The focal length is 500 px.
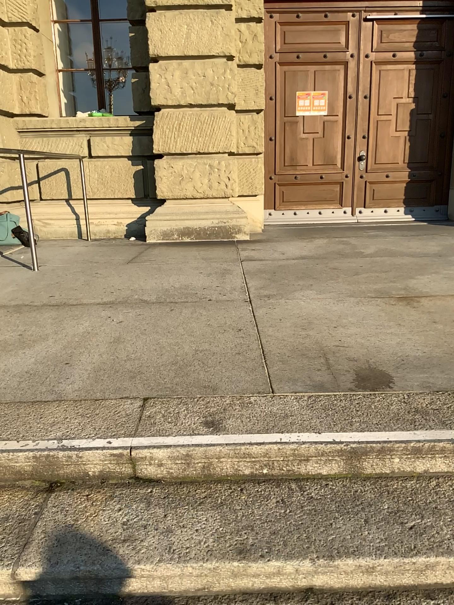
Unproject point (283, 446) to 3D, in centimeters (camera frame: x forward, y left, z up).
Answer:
(154, -18, -46)

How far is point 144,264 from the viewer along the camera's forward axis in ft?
14.2

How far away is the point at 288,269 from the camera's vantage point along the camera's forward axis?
400 centimetres

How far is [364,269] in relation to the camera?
153 inches

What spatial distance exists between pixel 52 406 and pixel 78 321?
104cm

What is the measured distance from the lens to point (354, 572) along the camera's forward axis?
4.33 feet

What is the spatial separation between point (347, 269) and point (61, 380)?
255 cm

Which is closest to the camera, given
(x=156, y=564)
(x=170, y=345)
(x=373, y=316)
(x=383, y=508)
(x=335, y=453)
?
(x=156, y=564)

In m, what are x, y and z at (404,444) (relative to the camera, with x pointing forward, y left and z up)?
(1.56, -0.56, -0.46)

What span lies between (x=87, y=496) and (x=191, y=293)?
6.39ft

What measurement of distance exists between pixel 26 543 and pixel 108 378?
0.77 m

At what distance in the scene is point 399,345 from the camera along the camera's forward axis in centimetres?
231

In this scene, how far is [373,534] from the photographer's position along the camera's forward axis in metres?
1.34

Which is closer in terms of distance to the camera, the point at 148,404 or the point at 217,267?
the point at 148,404

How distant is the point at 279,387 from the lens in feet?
6.25

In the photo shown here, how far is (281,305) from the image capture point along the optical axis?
9.90 ft

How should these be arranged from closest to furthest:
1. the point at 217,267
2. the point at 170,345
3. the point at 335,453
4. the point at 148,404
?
the point at 335,453 → the point at 148,404 → the point at 170,345 → the point at 217,267

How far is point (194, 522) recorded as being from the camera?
138 cm

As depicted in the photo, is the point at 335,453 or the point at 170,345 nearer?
the point at 335,453

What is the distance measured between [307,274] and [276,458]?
238 cm

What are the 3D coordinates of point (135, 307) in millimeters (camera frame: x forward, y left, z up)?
(3035, 552, -69)

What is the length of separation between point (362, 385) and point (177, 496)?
0.82 m
